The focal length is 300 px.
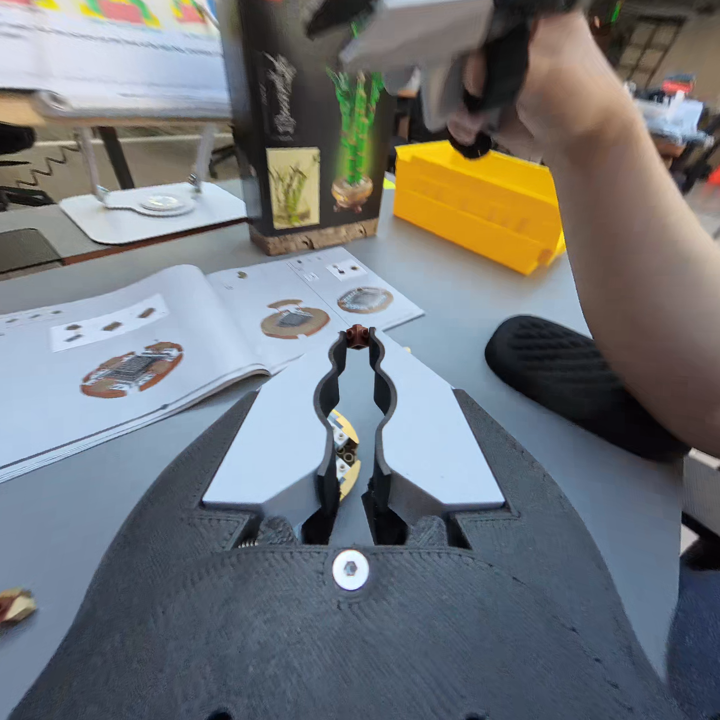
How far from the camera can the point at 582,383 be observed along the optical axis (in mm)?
283

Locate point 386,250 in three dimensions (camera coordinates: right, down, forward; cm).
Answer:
(4.1, -16.8, 46.3)

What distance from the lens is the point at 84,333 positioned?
0.268 meters

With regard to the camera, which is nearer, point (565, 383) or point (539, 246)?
point (565, 383)

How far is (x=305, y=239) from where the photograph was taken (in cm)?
42.0

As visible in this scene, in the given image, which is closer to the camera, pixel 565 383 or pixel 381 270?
pixel 565 383

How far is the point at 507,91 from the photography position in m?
0.156

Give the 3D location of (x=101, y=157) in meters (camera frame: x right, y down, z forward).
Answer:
(-2.007, -1.568, 2.342)

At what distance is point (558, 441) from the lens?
25.7cm

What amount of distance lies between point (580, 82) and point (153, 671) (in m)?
0.284

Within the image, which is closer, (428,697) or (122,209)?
(428,697)

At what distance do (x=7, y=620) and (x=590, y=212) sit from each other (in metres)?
0.407

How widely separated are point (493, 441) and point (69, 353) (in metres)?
0.327

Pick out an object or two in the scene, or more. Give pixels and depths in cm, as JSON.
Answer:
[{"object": "grey tabletop", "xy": [448, 280], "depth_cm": 42.3}, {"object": "yellow bin", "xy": [475, 210], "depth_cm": 46.4}, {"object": "black set box", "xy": [308, 128], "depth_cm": 33.6}, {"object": "open instruction booklet", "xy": [156, 342], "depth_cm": 26.5}, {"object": "round base build", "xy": [345, 448], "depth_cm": 21.3}, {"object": "small reddish-brown brick", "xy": [357, 337], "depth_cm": 14.4}]

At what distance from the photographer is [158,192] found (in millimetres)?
487

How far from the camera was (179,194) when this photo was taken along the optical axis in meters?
0.493

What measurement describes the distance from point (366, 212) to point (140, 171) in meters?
2.964

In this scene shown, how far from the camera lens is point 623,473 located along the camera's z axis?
9.61 inches
